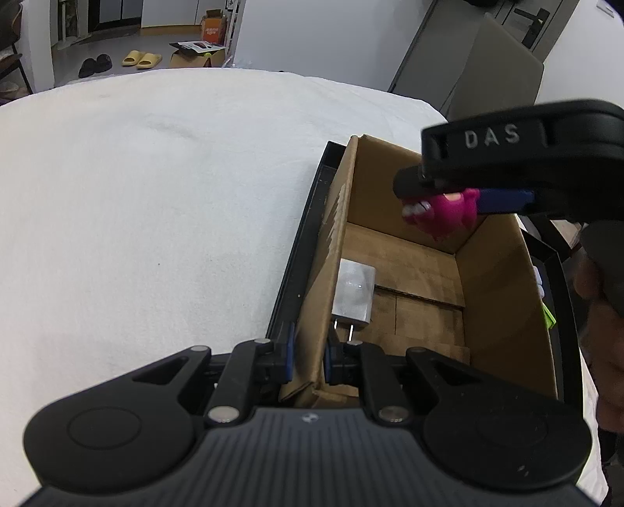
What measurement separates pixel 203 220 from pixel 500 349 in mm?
262

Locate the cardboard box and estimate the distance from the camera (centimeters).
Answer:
[503, 296], 18.7 centimeters

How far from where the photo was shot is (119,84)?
341mm

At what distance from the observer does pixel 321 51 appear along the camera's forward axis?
3.771ft

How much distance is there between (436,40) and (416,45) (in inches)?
6.21

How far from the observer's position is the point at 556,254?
0.330 m

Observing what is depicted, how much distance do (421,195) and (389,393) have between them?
9.7cm

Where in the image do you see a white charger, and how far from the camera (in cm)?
[353, 295], 20.2 cm

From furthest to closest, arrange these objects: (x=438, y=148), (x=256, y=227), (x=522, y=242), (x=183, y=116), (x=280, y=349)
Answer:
(x=183, y=116) > (x=256, y=227) > (x=522, y=242) > (x=280, y=349) > (x=438, y=148)

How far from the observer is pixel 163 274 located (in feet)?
0.662

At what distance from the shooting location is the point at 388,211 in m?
0.249

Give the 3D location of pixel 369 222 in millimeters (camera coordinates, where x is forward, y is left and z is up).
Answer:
(262, -57, 35)

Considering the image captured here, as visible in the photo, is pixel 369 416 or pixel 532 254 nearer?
pixel 369 416

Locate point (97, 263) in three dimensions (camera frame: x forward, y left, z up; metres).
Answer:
(0.190, 0.169, -0.002)

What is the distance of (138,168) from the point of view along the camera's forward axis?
0.837 feet

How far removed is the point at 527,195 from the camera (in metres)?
0.132

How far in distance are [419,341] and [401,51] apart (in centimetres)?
157.2

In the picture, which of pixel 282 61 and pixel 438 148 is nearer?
pixel 438 148

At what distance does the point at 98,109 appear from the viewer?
29.7 centimetres
